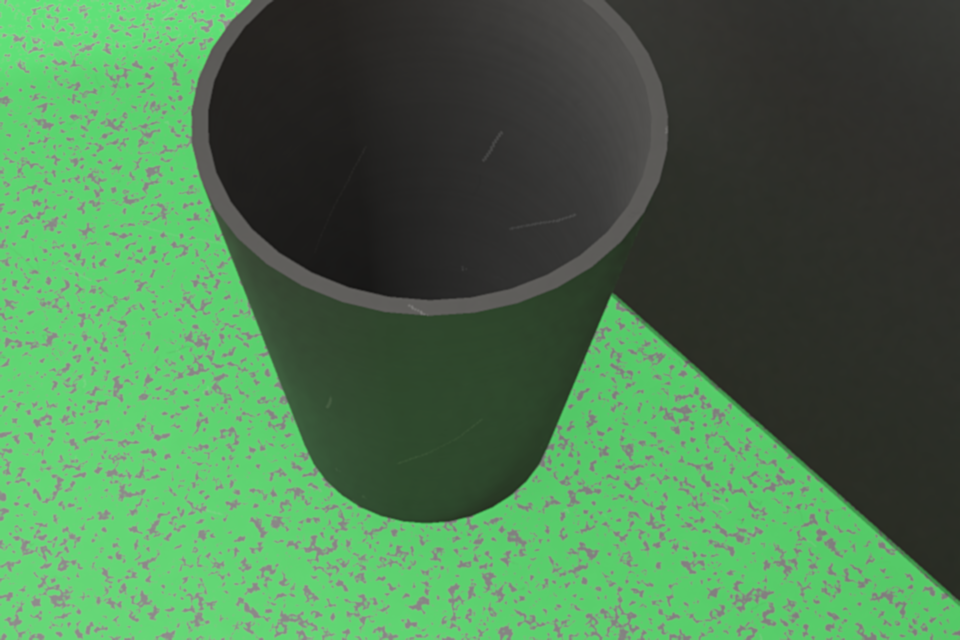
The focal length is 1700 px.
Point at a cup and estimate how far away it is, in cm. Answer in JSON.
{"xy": [428, 208], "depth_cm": 38.8}
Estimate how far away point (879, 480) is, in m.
0.59
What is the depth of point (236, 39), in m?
0.32
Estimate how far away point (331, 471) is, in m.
0.38
